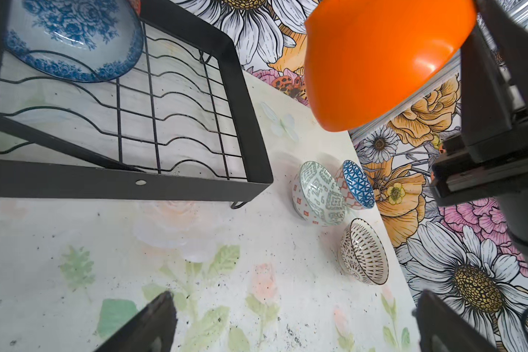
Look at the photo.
**what move, relative to the hand itself, reaches the orange bowl near 388,27
Give it in centimeters. Roughly is fine.**
4 centimetres to the right, 9 centimetres up and 7 centimetres forward.

**How far forward until the jaws are level with the blue-white floral bowl near 75,30, in centimeters? Roughly is fine.**
Roughly 25 centimetres.

**Which way is the blue-white floral bowl near 75,30 from the fingertips, left or right, and how far, in centimeters? Roughly is fine.**
25 centimetres to the left.

**How much should the hand move up or down, in its own frame, to line up with the blue-white floral bowl near 75,30, in centimeters? Roughly is fine.**
9 centimetres up.

